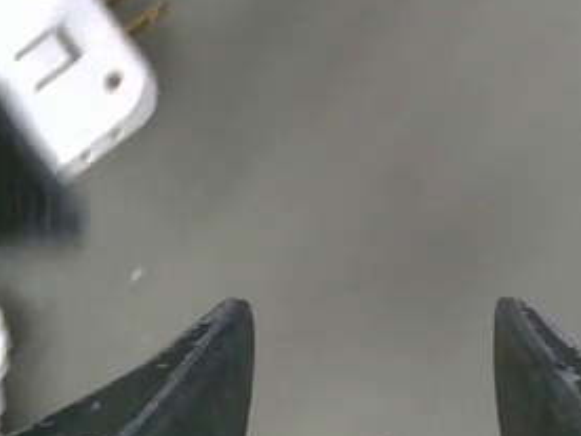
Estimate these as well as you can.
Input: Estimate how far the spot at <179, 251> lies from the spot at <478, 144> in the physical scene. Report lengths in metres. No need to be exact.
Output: 0.11 metres
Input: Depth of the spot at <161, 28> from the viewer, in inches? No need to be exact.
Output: 11 inches
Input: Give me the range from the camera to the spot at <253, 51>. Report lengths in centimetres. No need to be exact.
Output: 28 centimetres
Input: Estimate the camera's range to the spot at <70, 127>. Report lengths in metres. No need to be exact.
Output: 0.28 metres
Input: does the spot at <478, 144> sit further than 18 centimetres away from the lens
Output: yes
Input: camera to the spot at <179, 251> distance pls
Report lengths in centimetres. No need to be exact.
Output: 28 centimetres
